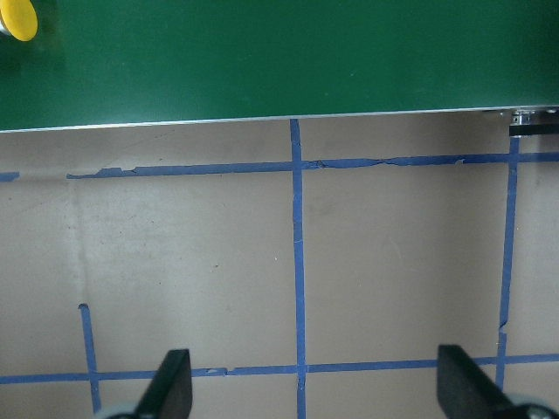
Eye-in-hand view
Q: Operator question: is the yellow button at [18, 15] on the right of the gripper? Answer yes or no.
A: no
Q: How far should I advance the hand so its fingertips are level with the yellow button at [18, 15] (cm)?
A: 18.7 centimetres
